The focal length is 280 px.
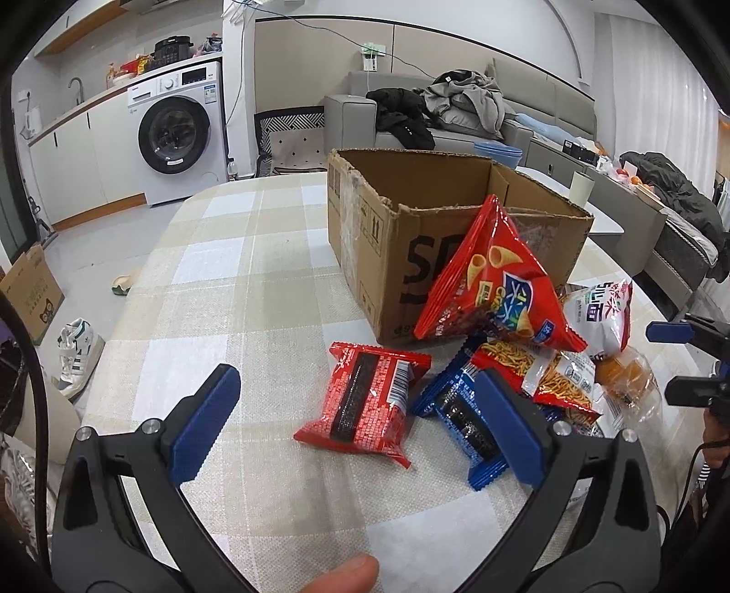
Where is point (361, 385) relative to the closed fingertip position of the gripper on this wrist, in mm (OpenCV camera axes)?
(2, 39, 70)

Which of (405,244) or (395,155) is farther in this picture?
(395,155)

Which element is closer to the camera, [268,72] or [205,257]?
[205,257]

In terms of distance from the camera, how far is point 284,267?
1.173 feet

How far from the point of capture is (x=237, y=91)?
4.684ft

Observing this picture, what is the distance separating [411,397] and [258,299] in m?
0.20

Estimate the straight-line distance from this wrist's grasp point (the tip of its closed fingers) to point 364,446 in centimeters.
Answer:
8.3

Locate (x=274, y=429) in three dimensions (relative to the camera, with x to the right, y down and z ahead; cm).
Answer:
(-6.8, 11.5, 19.8)

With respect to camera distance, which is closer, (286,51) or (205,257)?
(205,257)

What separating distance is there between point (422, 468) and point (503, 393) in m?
0.14

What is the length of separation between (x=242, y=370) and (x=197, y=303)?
0.12m

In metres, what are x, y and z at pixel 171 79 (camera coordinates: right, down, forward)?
(-1.291, -1.428, 1.211)

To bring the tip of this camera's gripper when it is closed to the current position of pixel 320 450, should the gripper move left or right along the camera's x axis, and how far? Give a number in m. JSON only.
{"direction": "left", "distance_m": 0.029}

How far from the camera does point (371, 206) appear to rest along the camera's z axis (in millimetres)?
207

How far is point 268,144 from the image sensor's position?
249.2cm

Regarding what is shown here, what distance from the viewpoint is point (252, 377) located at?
23.4cm

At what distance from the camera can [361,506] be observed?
0.16 m

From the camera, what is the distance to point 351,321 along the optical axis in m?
0.29

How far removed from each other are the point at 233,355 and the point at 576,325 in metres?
0.34

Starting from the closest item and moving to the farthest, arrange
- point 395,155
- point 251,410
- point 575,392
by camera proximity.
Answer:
point 575,392
point 251,410
point 395,155

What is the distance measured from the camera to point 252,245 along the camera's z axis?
1.295 ft

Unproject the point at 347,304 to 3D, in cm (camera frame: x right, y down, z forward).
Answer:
(-1.2, 2.0, 31.2)

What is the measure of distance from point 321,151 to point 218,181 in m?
1.22

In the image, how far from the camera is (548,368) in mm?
166

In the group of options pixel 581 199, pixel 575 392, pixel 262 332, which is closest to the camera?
pixel 575 392

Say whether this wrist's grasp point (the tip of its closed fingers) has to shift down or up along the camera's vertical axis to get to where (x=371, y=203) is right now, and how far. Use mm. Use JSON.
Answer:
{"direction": "up", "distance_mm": 96}

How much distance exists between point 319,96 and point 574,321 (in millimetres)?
2991
